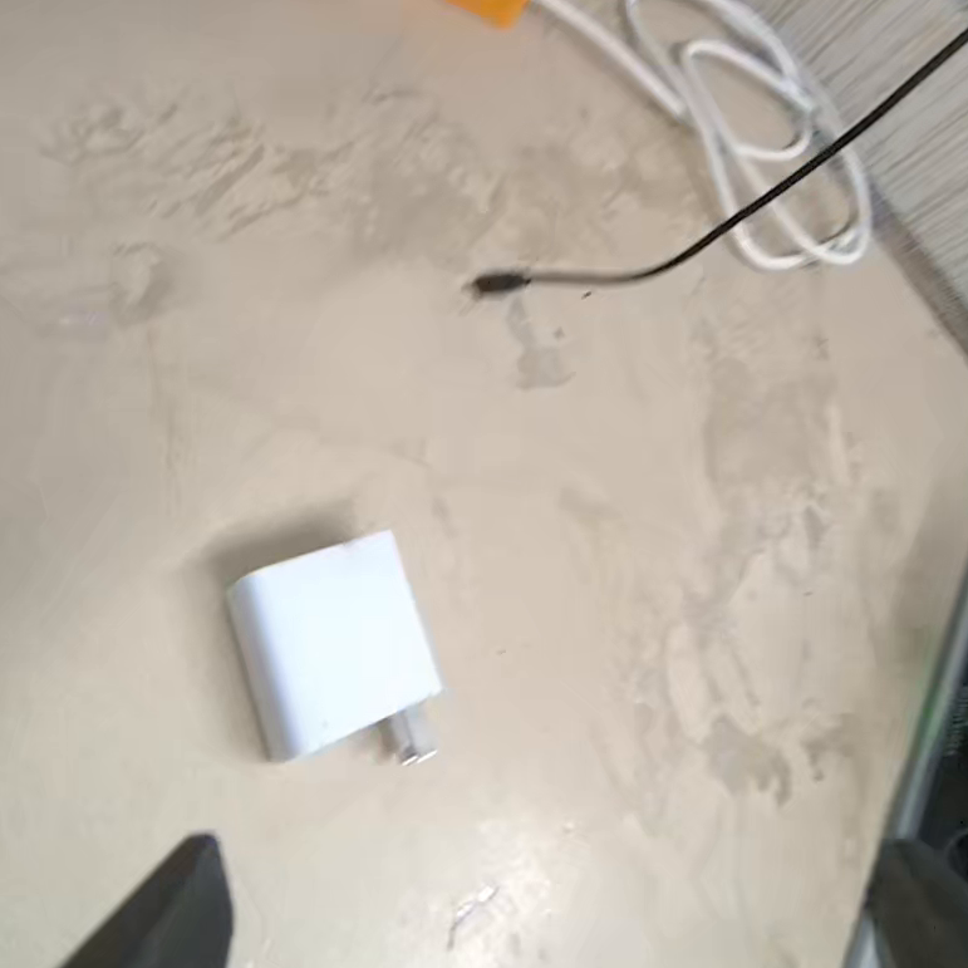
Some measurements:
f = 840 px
[request] Exceeds 1 inch in width: the white charger block located at (334, 644)? True or false?
[reply] true
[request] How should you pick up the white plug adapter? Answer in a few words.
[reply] Grip its body, avoiding the metal prongs.
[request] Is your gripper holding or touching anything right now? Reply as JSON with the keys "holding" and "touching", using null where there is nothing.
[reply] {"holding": null, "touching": null}
[request] Distance of the white charger block located at (334, 644) from the lens? Answer in inches.
[reply] approx. 10.1 inches
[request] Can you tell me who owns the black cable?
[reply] No, I can't tell from the photo who owns the black cable.
